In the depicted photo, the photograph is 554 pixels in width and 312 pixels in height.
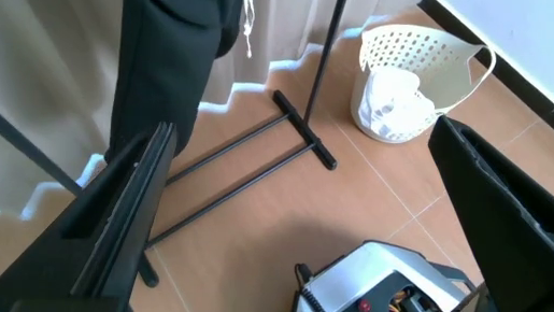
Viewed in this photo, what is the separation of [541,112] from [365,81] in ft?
3.15

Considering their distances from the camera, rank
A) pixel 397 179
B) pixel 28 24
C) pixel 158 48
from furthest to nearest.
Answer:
pixel 397 179
pixel 28 24
pixel 158 48

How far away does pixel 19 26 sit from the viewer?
74.4 centimetres

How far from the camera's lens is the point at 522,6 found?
1.44 meters

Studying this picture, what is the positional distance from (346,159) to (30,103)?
1.07 metres

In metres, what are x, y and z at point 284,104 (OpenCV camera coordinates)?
(0.031, -0.216, 1.481)

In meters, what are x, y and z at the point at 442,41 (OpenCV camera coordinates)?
(0.636, -0.441, 1.335)

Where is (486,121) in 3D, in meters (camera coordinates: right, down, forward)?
(0.940, -0.158, 1.566)

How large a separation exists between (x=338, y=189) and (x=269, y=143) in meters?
0.33

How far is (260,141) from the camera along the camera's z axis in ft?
4.71

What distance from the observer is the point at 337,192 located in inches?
53.12

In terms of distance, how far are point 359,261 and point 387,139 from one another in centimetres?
61.1

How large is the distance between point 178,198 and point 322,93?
2.497 ft

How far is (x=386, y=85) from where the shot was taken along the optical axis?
1.14 meters

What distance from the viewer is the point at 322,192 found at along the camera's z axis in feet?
4.42

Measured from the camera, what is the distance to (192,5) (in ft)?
1.45

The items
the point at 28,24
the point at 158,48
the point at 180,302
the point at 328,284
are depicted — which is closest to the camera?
the point at 158,48

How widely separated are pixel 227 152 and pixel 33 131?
64.6 cm

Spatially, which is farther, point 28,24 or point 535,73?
point 535,73

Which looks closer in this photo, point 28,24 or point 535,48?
point 28,24

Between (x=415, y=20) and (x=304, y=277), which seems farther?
(x=415, y=20)

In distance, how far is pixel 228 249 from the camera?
4.045 feet

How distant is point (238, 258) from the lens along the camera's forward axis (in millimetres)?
1219
